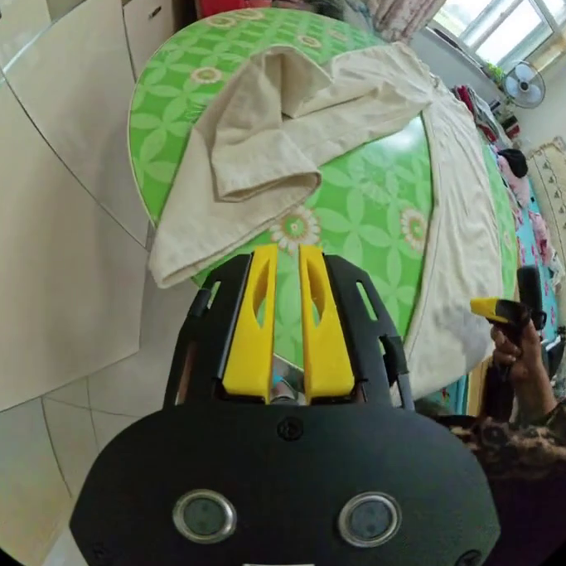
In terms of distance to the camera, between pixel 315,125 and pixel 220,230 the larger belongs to pixel 315,125.
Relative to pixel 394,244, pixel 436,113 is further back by 14.8 cm.
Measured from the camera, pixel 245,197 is 28.1 cm away.
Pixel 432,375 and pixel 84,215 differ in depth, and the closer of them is pixel 432,375.
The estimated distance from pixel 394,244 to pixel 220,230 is 28.0 cm.
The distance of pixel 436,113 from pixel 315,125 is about 53.2 cm.
